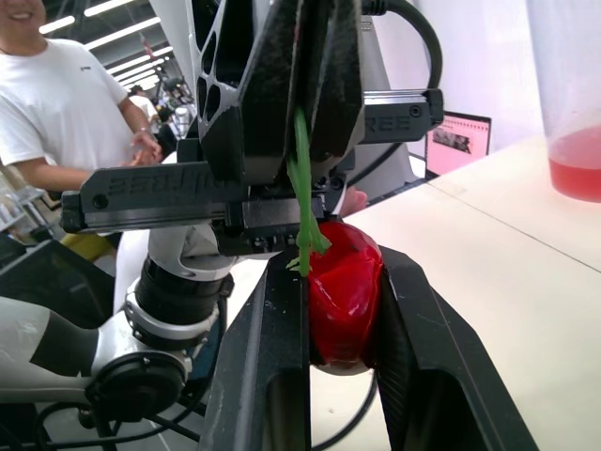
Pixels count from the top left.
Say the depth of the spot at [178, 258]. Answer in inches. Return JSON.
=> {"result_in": 8.8}
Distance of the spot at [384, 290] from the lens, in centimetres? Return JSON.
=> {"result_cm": 7.2}
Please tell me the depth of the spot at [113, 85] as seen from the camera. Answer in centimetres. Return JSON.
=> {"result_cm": 117.5}
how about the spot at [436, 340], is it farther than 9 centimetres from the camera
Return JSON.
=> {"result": false}
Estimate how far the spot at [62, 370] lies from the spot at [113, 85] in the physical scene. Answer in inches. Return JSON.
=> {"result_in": 46.2}
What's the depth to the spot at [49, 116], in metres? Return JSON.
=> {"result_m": 1.009}
